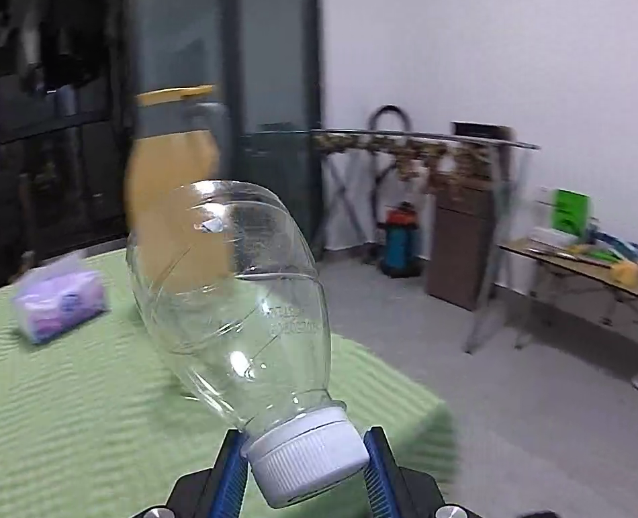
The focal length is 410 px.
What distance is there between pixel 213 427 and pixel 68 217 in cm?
372.3

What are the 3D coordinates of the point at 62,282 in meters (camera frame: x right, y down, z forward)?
(-0.364, 0.019, 0.512)

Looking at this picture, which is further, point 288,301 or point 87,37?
point 87,37

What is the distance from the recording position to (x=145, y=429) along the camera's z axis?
322 mm

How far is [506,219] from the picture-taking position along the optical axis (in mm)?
1849

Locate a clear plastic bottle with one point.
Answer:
(236,306)

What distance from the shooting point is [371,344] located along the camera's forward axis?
1903 mm

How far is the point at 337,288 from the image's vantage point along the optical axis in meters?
2.567

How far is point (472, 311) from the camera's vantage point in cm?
218.3

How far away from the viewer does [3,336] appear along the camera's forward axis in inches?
19.41

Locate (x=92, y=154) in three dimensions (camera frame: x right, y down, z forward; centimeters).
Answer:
(-200.9, -102.9, 328.6)

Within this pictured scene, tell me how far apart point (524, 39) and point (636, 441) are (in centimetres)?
202.3

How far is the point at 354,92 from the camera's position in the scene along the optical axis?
279.3 centimetres

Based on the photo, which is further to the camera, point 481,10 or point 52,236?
point 52,236

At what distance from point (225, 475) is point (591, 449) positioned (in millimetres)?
1563

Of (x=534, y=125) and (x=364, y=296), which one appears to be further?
(x=364, y=296)

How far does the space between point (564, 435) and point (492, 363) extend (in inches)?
20.59

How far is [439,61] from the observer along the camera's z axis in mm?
2334
